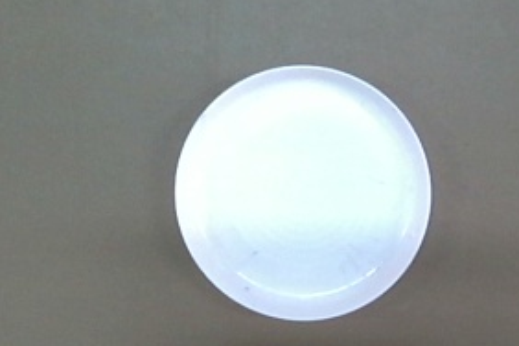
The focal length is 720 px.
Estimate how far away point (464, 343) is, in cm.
55.3
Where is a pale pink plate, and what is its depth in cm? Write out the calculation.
Position in the image: (300, 190)
Edges: (175, 194), (431, 194)
Apparent size = 431 − 175 = 256 px
Real size ≈ 18.3 cm
Distance = focal length × real size ÷ apparent size = 720 × 18.3 ÷ 256 = 51.5 cm
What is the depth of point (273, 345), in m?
0.548
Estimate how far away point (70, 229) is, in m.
0.525
